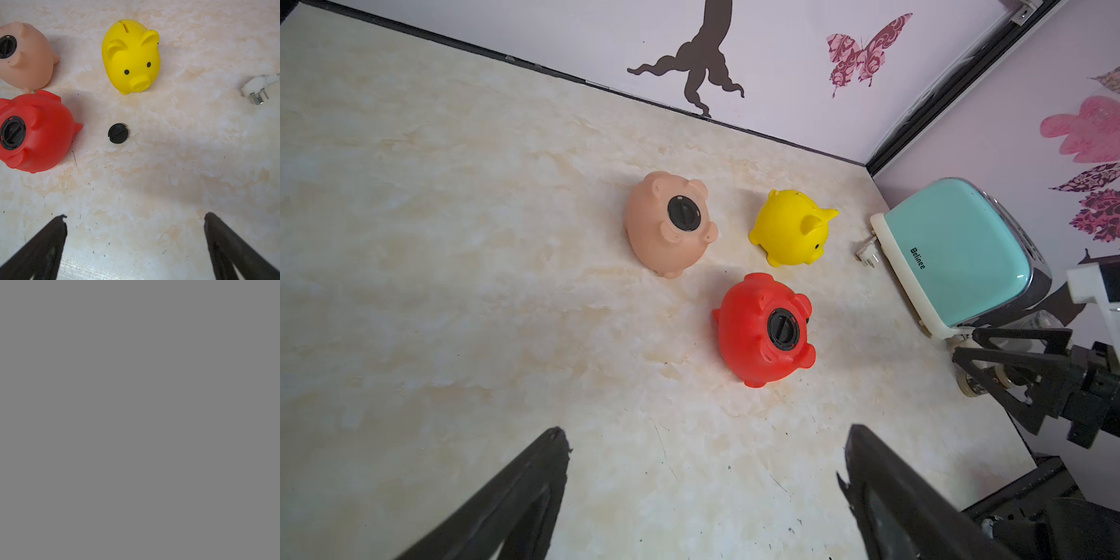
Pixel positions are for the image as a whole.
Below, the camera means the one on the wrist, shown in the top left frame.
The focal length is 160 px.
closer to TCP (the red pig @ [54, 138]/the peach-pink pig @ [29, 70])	The red pig
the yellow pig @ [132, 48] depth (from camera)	232 millimetres
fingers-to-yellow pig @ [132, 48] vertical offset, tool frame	Up 91 millimetres
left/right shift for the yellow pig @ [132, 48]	Left 5 millimetres
